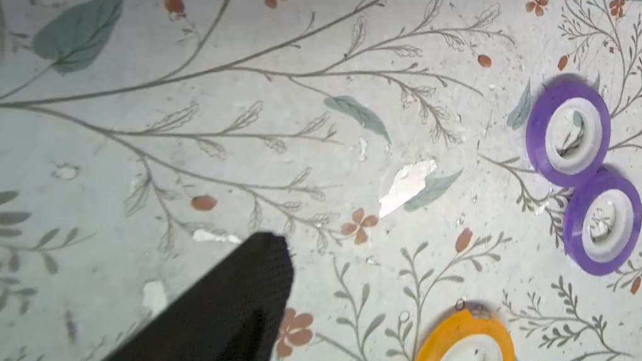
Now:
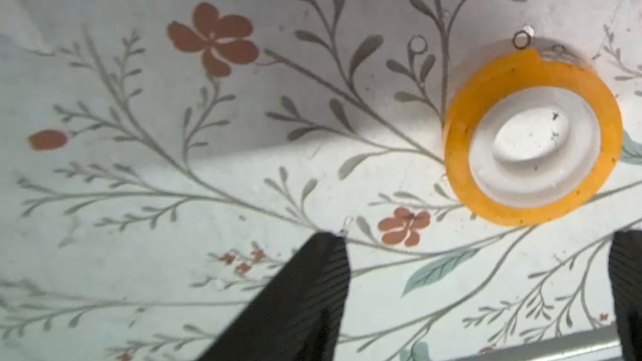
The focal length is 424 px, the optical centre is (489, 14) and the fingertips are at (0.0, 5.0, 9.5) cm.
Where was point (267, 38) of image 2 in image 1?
[319, 326]
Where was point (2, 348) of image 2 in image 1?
out of view
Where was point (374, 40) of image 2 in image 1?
[380, 317]
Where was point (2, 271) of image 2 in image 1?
out of view
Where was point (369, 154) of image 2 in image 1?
out of view
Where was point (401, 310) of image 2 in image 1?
out of view
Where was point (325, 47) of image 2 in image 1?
[352, 326]
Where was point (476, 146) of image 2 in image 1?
out of view
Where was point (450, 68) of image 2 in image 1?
[420, 329]
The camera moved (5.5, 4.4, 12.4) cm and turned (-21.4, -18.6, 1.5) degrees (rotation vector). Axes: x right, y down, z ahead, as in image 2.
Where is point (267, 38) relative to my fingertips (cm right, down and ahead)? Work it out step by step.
Match in image 1: (319, 326)
Lens distortion: small
With the camera's turn undone = (319, 326) rotated by (21.4, 18.6, -1.5) degrees = (485, 117)
Shift in x = 485 - 267 = 218 px
Pixels from centre = 485 - 489 = -4 px
Depth = (focal length · move right - pixels from centre · move ahead) / shift = (424 · 5.5 - (-4) · 12.4) / 218 = (2332 - (-49.6)) / 218 = 2381.6 / 218 = 10.9 cm
Right of the camera = (x - centre x) · depth / focal length = (267 - 489) · 10.9 / 424 = -5.7 cm
Down from the camera = (y - centre y) · depth / focal length = (38 - 14) · 10.9 / 424 = 0.6 cm
From the fingertips = (right, down, depth) - fingertips = (-5.7, 0.6, 10.9) - (0.0, 5.0, 9.5) = (-5.7, -4.4, 1.4) cm
Between the fingers? no
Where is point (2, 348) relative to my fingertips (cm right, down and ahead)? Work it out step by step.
Match in image 1: out of view, so can't triangulate
Estimated depth ≈ 13.2 cm
Right of the camera ≈ -15.3 cm
Down from the camera ≈ 9.9 cm
From the fingertips = (right, down, depth) - fingertips = (-15.3, 9.9, 13.2) - (0.0, 5.0, 9.5) = (-15.3, 4.9, 3.7) cm
Between the fingers? no
